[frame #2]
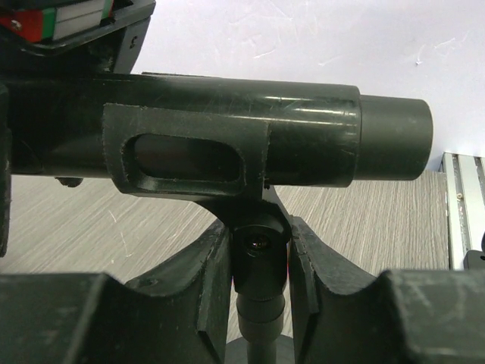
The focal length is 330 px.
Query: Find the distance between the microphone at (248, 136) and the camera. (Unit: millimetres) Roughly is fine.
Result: 89 millimetres.
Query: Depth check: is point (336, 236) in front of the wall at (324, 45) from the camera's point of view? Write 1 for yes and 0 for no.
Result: 1
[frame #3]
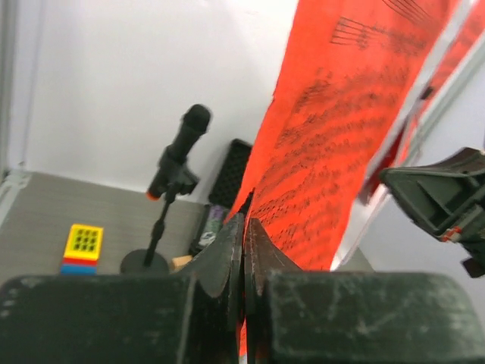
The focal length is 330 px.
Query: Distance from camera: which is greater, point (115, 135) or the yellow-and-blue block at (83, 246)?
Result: Point (115, 135).
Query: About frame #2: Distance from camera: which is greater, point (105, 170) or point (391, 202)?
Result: Point (391, 202).
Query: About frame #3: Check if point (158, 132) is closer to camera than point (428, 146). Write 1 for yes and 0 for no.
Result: 1
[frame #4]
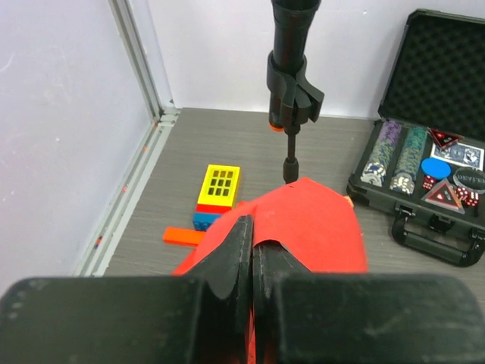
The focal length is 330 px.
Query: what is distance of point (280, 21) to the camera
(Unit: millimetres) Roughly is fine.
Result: 330 millimetres.
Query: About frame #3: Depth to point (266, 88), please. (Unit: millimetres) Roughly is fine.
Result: 922 millimetres.
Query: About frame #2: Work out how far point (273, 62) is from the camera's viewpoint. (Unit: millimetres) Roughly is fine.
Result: 520 millimetres.
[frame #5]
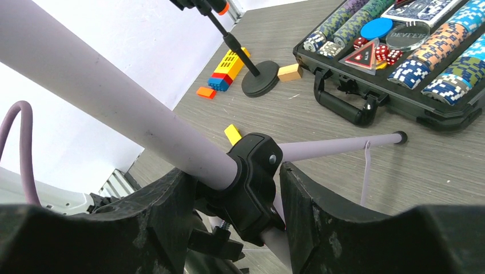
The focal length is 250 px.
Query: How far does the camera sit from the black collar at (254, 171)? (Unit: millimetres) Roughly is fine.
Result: 149 millimetres.
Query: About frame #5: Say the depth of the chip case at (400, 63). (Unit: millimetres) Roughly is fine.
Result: 367 millimetres.
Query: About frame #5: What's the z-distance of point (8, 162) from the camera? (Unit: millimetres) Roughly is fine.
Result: 640 millimetres.
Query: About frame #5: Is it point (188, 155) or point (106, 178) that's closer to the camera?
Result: Point (188, 155).
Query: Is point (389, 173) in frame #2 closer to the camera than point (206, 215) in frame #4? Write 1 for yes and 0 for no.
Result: 1
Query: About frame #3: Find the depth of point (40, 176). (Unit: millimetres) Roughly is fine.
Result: 879 millimetres.
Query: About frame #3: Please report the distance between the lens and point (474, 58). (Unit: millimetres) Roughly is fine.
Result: 1034 millimetres.
